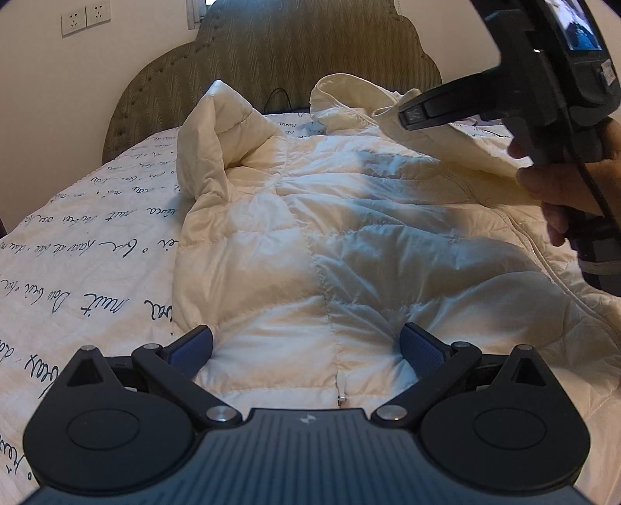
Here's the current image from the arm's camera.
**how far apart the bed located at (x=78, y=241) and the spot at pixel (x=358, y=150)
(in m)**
That's roughly 0.337m.

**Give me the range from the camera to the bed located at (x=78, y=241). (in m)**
Close to 0.233m.

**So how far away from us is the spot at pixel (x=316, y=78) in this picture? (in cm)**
Roughly 107.1cm.

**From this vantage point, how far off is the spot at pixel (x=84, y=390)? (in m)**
Roughly 0.054m.

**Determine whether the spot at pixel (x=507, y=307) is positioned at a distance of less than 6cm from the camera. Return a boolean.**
False

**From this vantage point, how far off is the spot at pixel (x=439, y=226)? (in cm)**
It's roughly 20.7cm from the lens.

